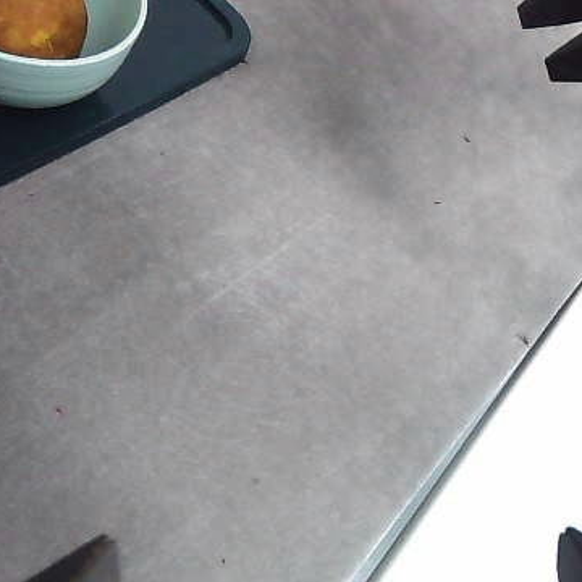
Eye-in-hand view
**Hey, can you tell whether the gripper is left or right of the teal-green bowl at (10, 80) in this picture?**
Right

**What's the sideways direction that gets the gripper in line with the brownish-orange fruit?**
Left

**which vertical way in the frame should the gripper move to stay clear of the teal-green bowl at (10, 80)?**
Down

